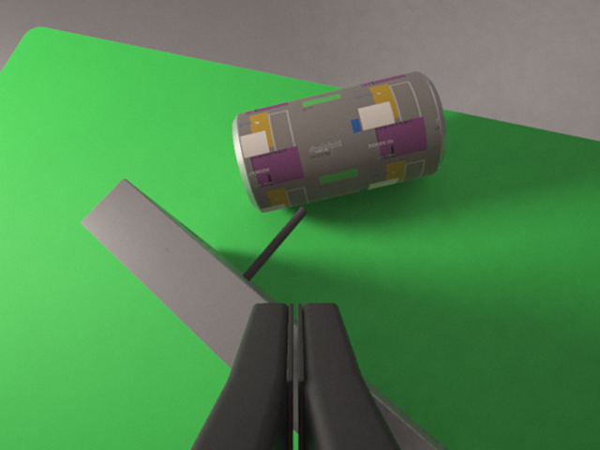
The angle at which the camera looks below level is 71 deg.
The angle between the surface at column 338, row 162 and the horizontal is 48 deg.
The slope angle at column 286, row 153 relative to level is 27 deg.
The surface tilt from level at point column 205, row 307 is 0 deg.
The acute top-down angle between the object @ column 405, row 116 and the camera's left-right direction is 11 deg.
